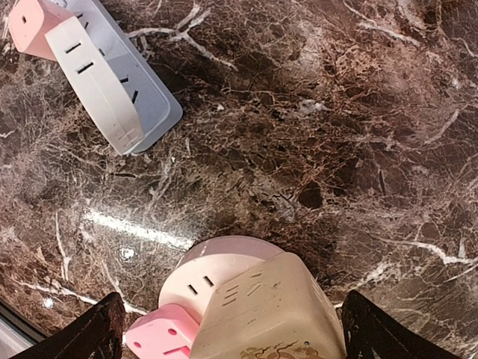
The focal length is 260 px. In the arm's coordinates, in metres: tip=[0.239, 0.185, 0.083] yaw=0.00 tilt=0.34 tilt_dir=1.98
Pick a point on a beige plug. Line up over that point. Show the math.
Beige plug: at (276, 314)
Spot straight below the gripper: (237, 291)
Gap right in the picture ≈ 0.017 m
Gap up in the picture ≈ 0.005 m, ignoring height (the point only appears below the landing spot because of the viewpoint)
Picture right, in the arm's axes = (cos(yaw), sin(yaw)) = (cos(0.00), sin(0.00)) = (1.000, 0.000)
Picture up, in the arm's axes = (-sin(yaw), cos(yaw)) = (0.000, 1.000)
Move = gap right × picture right + gap up × picture up = 0.017 × (1.000, 0.000) + 0.005 × (0.000, 1.000) = (0.017, 0.005) m
New position = tip + move = (0.239, 0.185) + (0.017, 0.005) = (0.256, 0.190) m
Length of the move = √(0.017² + 0.005²) = 0.018 m
Lined up before moving (within 0.02 m)? 0.018 < 0.02, so yes
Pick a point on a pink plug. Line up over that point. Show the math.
Pink plug: at (160, 340)
Spot straight below the gripper: (237, 291)
Gap right in the picture ≈ -0.050 m
Gap up in the picture ≈ -0.054 m
Picture right, in the arm's axes = (cos(yaw), sin(yaw)) = (cos(0.00), sin(0.00)) = (1.000, 0.000)
Picture up, in the arm's axes = (-sin(yaw), cos(yaw)) = (0.000, 1.000)
Move = gap right × picture right + gap up × picture up = -0.050 × (1.000, 0.000) + (-0.054) × (0.000, 1.000) = (-0.050, -0.054) m
New position = tip + move = (0.239, 0.185) + (-0.050, -0.054) = (0.189, 0.131) m
Length of the move = √((-0.050)² + (-0.054)²) = 0.074 m
Lined up before moving (within 0.02 m)? 0.074 ≥ 0.02, so no
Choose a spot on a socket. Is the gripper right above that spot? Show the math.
Socket: at (216, 269)
Spot straight below the gripper: (237, 291)
Gap right in the picture ≈ -0.015 m
Gap up in the picture ≈ -0.005 m, ignoring height (the point only appears above the landing spot because of the viewpoint)
Picture right, in the arm's axes = (cos(yaw), sin(yaw)) = (cos(0.00), sin(0.00)) = (1.000, 0.000)
Picture up, in the arm's axes = (-sin(yaw), cos(yaw)) = (0.000, 1.000)
Move = gap right × picture right + gap up × picture up = -0.015 × (1.000, 0.000) + (-0.005) × (0.000, 1.000) = (-0.015, -0.005) m
New position = tip + move = (0.239, 0.185) + (-0.015, -0.005) = (0.224, 0.180) m
Length of the move = √((-0.015)² + (-0.005)²) = 0.016 m
Lined up (within 0.02 m)? 0.016 < 0.02, so yes
